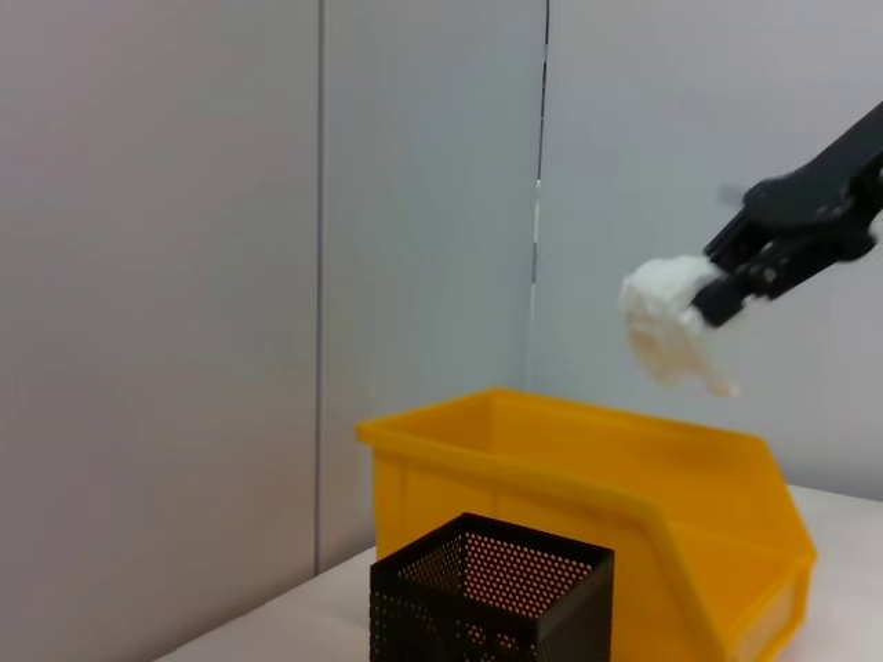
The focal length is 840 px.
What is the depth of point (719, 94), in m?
0.795
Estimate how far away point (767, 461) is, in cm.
46.3
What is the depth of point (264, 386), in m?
0.510
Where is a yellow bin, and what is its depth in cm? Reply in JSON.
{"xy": [691, 504], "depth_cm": 49.1}
